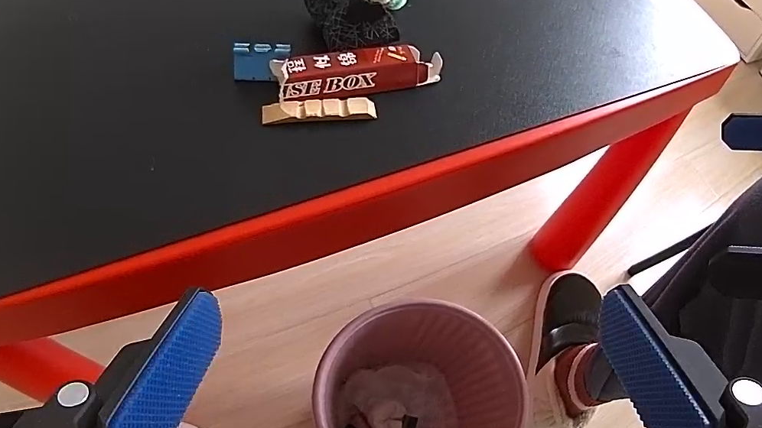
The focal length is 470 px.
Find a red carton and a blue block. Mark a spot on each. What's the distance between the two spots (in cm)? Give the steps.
Red carton: pixel (364, 69), depth ≈ 24.9 cm
Blue block: pixel (253, 59), depth ≈ 24.2 cm
Difference across the image ≈ 6.1 cm
Depth difference = 24.9 − 24.2 = 0.7 cm
Straight-line distance = √(difference across the image² + depth difference²) = √(6.1² + 0.7²) = 6.1 cm
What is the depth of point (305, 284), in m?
0.662
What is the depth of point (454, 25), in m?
0.308
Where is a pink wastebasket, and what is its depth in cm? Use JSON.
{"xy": [479, 363], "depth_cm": 49.2}
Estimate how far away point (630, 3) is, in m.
0.380
